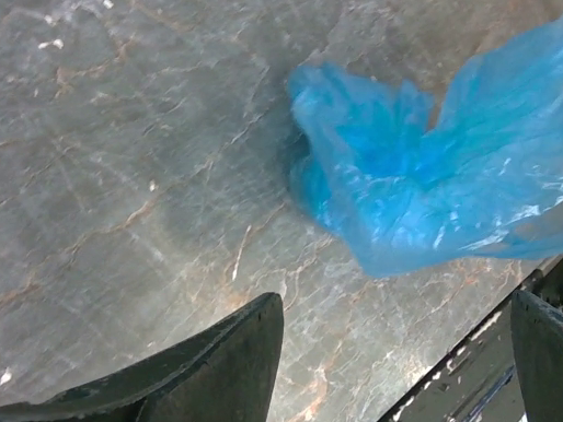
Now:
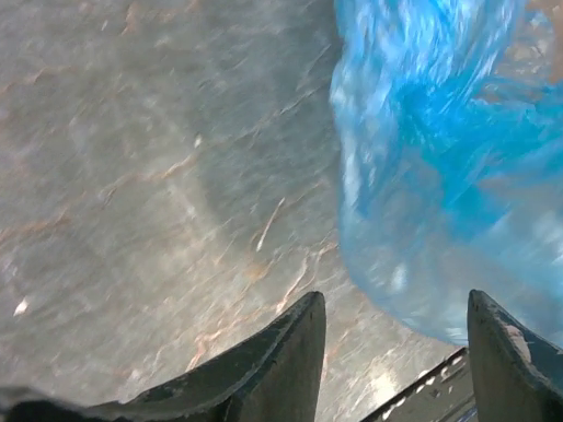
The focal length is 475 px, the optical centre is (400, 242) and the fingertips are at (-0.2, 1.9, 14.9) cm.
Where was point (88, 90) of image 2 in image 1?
[32, 158]
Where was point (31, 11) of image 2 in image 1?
out of view
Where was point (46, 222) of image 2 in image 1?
[15, 291]
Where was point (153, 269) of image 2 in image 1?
[131, 317]
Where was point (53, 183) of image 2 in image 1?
[14, 253]
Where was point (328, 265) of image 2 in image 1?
[308, 281]
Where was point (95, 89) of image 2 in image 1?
[39, 155]
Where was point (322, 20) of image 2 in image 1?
[257, 43]
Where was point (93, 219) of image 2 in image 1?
[61, 280]
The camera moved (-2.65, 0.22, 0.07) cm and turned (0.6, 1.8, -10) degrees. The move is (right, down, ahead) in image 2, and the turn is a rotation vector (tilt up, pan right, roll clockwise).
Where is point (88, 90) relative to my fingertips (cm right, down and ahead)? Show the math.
Same point in image 1: (32, 158)
Lens distortion: small
Corrected for the turn = (32, 158) rotated by (-0.6, -1.8, 10) degrees = (29, 96)
Parallax in x = 29 - 88 = -59 px
Pixels from centre = 29 - 400 = -371 px
Depth = (focal length × move right - pixels from centre × move ahead) / parallax = (475 × (-2.65) - (-371) × 0.07) / (-59) = (-1258.75 - (-25.97)) / (-59) = -1232.78 / (-59) = 20.9 cm
Right of the camera ≈ -14.0 cm
Down from the camera ≈ -6.8 cm
From the fingertips = (right, down, depth) - fingertips = (-14.0, -6.8, 20.9) - (-0.2, 1.9, 14.9) = (-13.8, -8.7, 6.0) cm
Would the fingertips close on that exact spot? no
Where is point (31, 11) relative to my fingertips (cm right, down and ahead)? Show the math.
Same point in image 1: out of view, so can't triangulate
Depth by eye ≈ 18.9 cm
Right of the camera ≈ -14.9 cm
Down from the camera ≈ -9.3 cm
From the fingertips = (right, down, depth) - fingertips = (-14.9, -9.3, 18.9) - (-0.2, 1.9, 14.9) = (-14.7, -11.2, 4.0) cm
Would the fingertips close on that exact spot? no
